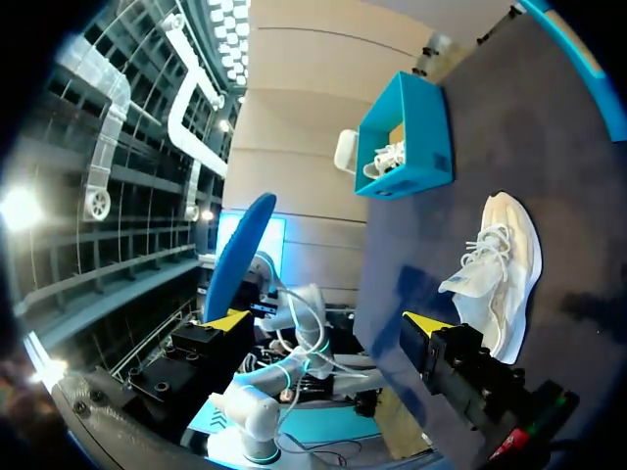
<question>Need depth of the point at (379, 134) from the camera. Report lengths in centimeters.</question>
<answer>Approx. 75.1 centimeters.</answer>
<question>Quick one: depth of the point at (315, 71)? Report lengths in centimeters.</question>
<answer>Approx. 164.9 centimeters.</answer>
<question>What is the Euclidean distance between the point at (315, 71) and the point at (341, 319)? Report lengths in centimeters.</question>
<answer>Approx. 266.4 centimeters.</answer>
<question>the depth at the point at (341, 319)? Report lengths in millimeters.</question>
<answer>Approx. 2048 millimeters.</answer>
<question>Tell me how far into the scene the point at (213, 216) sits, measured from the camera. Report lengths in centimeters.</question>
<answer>Approx. 573.6 centimeters.</answer>
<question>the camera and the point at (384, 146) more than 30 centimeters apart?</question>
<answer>Yes.</answer>
